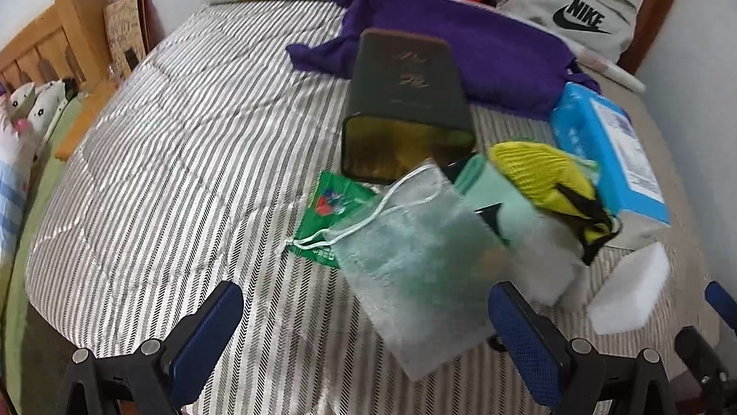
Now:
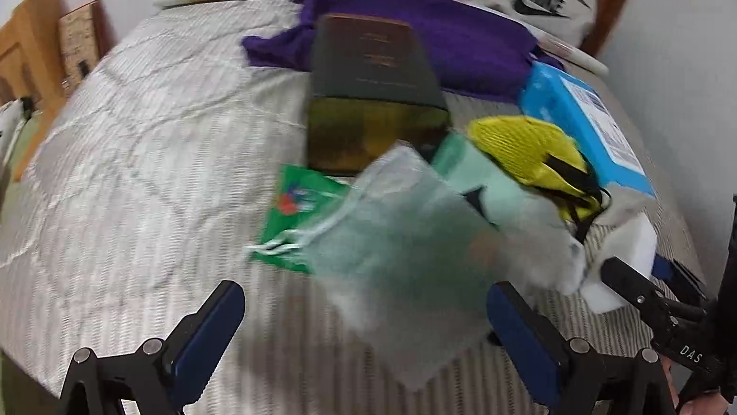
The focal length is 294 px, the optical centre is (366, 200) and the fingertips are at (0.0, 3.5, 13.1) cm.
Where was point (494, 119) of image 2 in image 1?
[514, 143]
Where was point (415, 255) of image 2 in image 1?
[431, 261]
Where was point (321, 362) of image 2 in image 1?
[339, 346]
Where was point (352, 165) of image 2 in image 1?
[384, 175]
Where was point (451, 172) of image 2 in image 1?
[470, 190]
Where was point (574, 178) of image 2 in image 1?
[581, 204]
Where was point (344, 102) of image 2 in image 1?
[377, 121]
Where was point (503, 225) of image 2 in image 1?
[514, 241]
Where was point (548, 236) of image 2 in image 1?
[555, 255]
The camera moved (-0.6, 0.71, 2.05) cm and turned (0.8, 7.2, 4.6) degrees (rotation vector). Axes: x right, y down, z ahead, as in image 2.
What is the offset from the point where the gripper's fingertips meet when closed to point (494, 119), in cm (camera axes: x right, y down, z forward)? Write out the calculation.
Same point in image 1: (514, 143)
Lens distortion: too large to triangulate
Depth by eye: about 14.8 cm
Right of the camera: about 7.1 cm
Down from the camera: about -4.5 cm
From the fingertips = (right, down, depth) - fingertips = (7.1, -4.5, 14.8) - (0.0, 3.5, 13.1) = (7.1, -8.0, 1.7) cm
If I closed now, would that point be between the fingertips? no
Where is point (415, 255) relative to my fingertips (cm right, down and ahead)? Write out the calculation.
Same point in image 1: (431, 261)
Lens distortion: too large to triangulate
Depth by eye: about 14.6 cm
Right of the camera = (x - centre x) * depth / focal length = (415 - 366) * 14.6 / 294 = 2.4 cm
Down from the camera = (y - centre y) * depth / focal length = (255 - 200) * 14.6 / 294 = 2.7 cm
From the fingertips = (right, down, depth) - fingertips = (2.4, 2.7, 14.6) - (0.0, 3.5, 13.1) = (2.4, -0.8, 1.5) cm
If I closed now, would that point be between the fingertips? no
